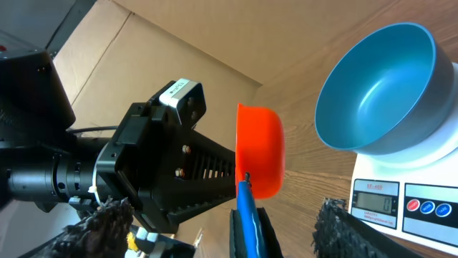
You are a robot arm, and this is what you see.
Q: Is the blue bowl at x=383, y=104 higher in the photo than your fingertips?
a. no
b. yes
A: b
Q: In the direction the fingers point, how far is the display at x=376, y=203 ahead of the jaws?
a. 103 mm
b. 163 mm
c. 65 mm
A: b
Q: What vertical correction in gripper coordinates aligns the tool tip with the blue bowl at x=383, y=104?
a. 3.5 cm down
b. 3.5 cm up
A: a
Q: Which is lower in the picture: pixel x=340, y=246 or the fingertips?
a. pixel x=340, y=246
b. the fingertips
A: a
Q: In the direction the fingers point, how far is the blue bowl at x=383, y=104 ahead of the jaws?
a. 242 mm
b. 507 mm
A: a
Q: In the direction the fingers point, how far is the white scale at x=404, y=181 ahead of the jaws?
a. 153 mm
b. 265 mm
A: a
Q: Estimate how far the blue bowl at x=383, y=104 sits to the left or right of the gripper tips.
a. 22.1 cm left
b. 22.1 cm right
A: b
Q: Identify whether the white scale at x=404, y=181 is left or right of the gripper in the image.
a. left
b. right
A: b
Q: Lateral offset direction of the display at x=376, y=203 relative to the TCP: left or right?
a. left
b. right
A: b
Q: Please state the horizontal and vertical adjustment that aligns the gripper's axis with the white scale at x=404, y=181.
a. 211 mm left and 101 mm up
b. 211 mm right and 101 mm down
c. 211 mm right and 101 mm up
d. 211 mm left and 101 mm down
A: b
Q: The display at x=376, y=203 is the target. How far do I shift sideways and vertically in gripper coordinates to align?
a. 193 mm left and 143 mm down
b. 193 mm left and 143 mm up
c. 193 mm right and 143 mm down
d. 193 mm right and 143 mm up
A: c
